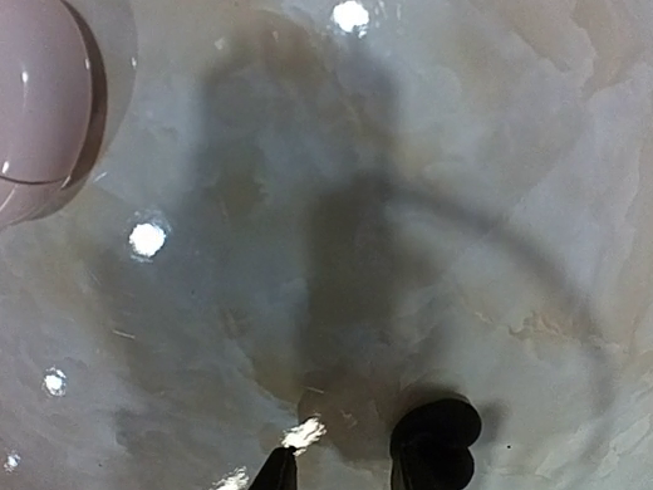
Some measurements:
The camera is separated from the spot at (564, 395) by 10.1 centimetres.
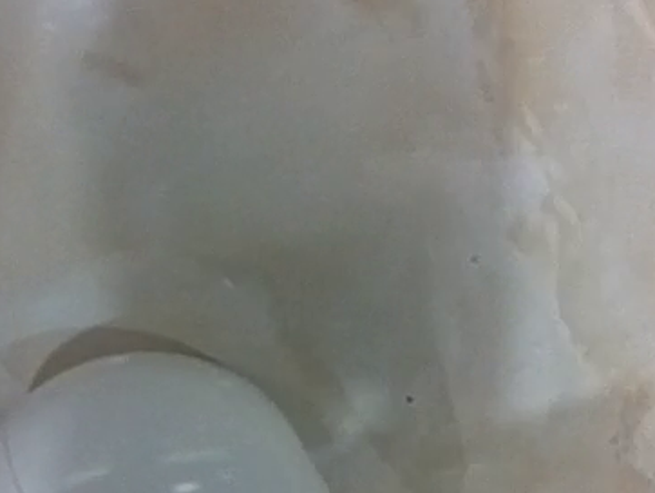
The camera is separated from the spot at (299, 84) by 6.2 centimetres.
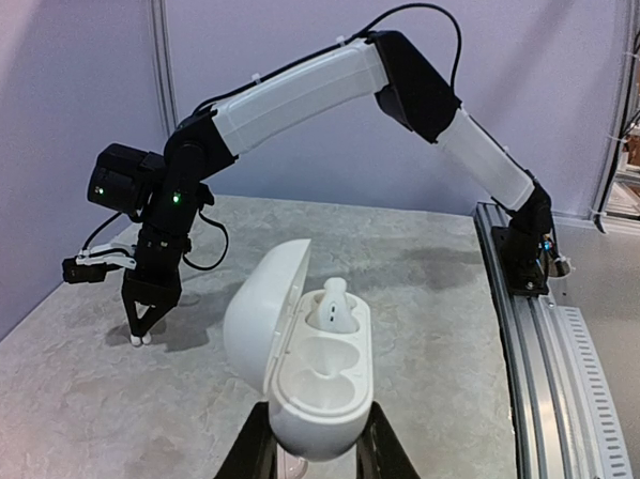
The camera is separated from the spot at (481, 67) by 60.5 centimetres.
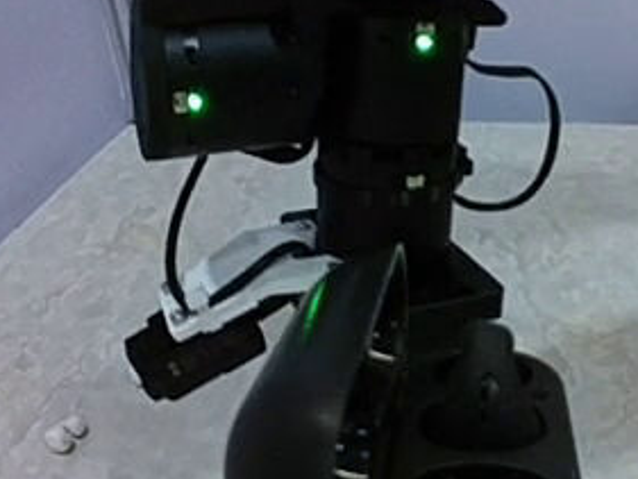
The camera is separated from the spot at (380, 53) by 25.8 centimetres.
